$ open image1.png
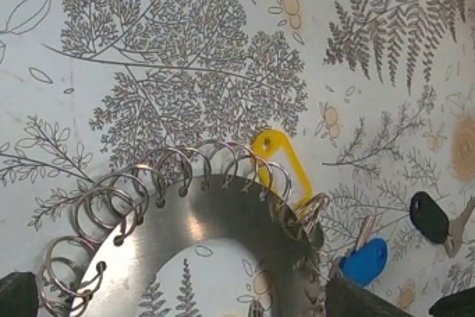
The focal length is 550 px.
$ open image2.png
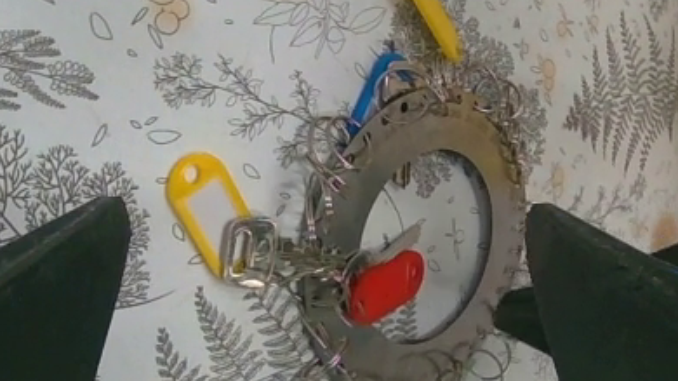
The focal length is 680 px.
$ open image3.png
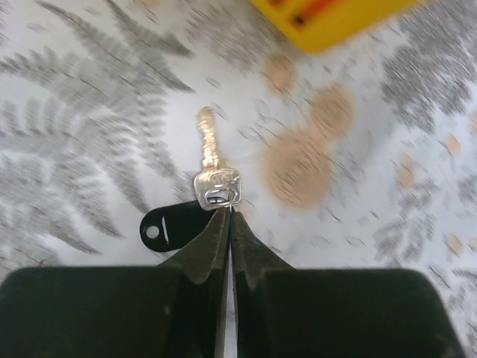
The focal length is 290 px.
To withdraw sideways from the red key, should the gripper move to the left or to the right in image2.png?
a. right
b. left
b.

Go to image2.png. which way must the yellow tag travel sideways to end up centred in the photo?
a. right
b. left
a.

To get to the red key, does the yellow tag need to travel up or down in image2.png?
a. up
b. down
b.

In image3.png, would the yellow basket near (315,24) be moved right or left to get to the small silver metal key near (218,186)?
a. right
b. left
b.

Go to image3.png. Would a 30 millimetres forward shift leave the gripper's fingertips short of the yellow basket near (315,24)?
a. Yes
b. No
a.

